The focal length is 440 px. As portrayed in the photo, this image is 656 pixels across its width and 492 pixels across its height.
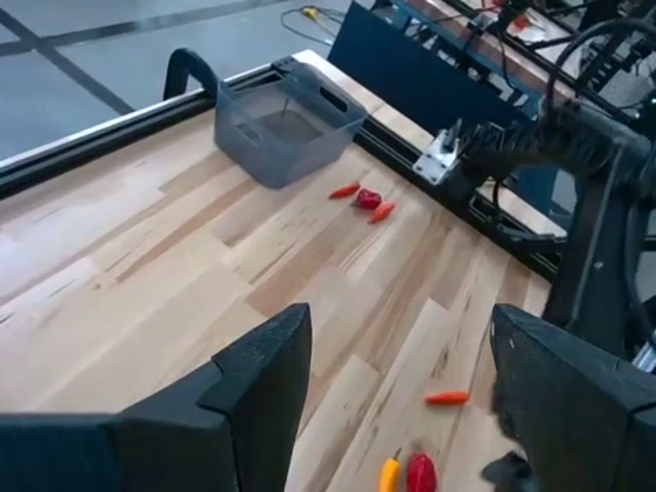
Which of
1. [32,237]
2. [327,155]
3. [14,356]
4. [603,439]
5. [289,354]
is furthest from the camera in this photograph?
[327,155]

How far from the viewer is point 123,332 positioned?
16.21 inches

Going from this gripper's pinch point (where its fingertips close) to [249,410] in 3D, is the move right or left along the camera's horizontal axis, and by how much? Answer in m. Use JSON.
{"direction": "left", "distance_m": 0.031}

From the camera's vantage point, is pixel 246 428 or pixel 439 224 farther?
pixel 439 224

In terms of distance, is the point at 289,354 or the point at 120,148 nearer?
the point at 289,354

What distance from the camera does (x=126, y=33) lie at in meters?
2.258

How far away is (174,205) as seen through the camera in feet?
1.719

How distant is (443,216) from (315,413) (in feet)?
1.331

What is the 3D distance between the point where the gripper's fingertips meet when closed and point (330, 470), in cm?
33.9

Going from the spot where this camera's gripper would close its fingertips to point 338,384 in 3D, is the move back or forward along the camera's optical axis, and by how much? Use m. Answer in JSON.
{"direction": "forward", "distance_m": 0.343}

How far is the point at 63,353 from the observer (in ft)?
1.256

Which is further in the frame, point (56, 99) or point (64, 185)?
point (56, 99)

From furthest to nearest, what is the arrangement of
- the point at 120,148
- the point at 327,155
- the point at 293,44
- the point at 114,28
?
the point at 293,44, the point at 114,28, the point at 327,155, the point at 120,148

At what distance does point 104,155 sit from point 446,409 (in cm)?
48.5

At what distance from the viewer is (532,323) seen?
0.291 feet

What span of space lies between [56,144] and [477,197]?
0.597 m

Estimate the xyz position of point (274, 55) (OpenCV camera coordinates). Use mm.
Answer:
(-315, -1134, 2671)

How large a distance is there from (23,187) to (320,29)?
3100 millimetres

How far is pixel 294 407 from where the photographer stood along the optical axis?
0.296 ft

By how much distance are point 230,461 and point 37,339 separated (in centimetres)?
39.7

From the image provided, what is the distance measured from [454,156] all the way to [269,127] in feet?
1.080

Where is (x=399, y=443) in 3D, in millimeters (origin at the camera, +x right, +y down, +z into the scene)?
(72, 197, 433)

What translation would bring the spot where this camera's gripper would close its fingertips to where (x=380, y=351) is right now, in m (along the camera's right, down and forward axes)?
(0.041, 0.100, 0.388)

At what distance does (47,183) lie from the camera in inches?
18.99

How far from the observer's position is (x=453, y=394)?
0.484 metres

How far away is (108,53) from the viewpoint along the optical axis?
6.907 feet

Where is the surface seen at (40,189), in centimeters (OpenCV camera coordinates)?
(-29.2, -5.8, 47.5)
